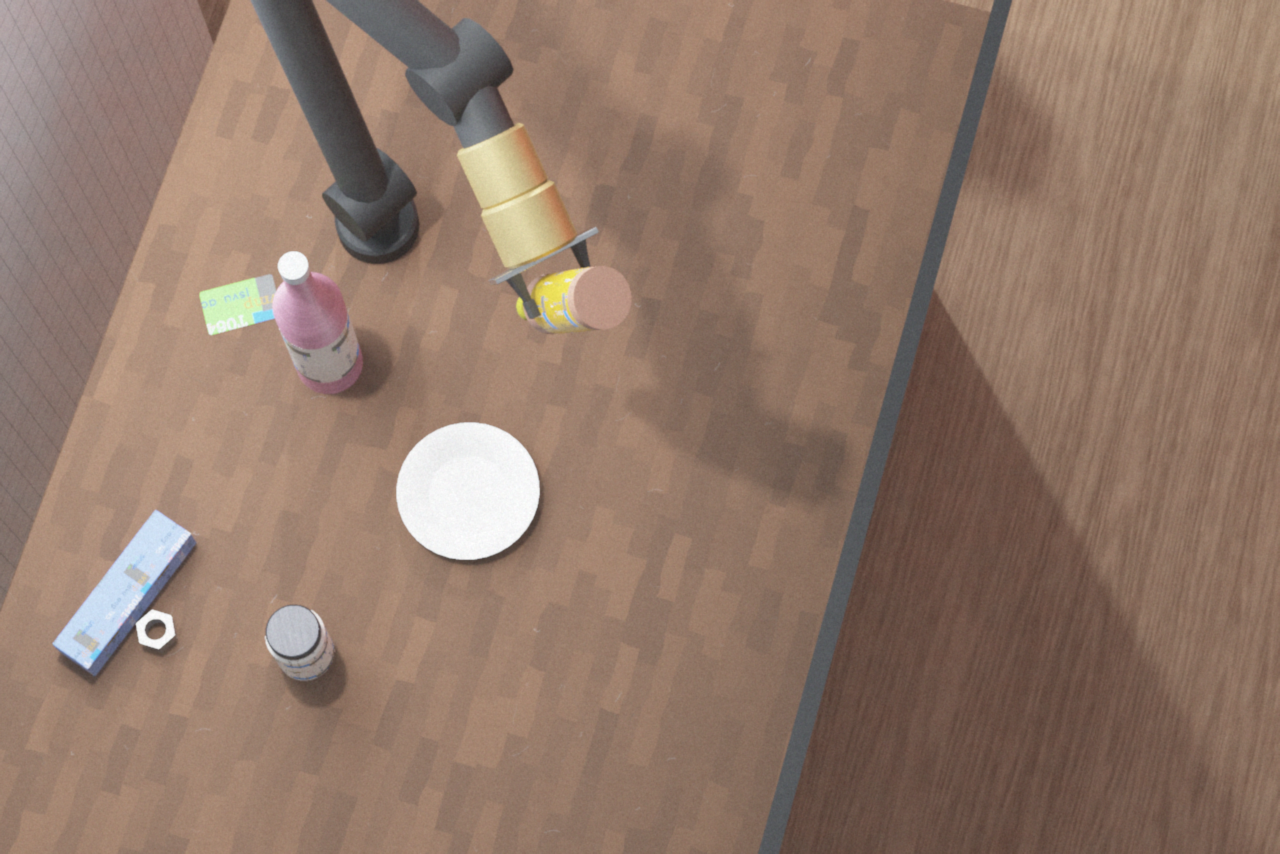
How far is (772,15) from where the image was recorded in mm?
3057

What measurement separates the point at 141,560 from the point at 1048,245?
1695 millimetres

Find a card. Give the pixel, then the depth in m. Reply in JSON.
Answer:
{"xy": [239, 304], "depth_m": 2.948}

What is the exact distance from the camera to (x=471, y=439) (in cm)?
288.4

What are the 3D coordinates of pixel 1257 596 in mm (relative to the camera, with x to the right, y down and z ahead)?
(912, 250, 3780)

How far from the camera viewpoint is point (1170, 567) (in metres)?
3.795

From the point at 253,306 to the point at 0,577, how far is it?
2.701 feet

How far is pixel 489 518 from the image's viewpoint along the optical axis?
2863 millimetres

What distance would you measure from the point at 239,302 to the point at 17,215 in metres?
0.453

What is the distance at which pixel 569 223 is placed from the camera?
2538 mm

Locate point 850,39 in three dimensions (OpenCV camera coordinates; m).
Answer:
(0.251, -0.461, 3.046)

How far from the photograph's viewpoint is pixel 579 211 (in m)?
2.981

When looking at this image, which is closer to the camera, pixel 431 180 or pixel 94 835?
pixel 94 835

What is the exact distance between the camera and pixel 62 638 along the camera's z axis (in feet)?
9.153

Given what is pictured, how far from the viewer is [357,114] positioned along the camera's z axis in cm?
272.4

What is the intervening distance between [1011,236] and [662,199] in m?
1.121

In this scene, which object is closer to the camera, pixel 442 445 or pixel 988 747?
pixel 442 445

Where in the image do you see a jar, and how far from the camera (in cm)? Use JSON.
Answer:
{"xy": [299, 642], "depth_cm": 271.5}

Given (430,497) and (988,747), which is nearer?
(430,497)
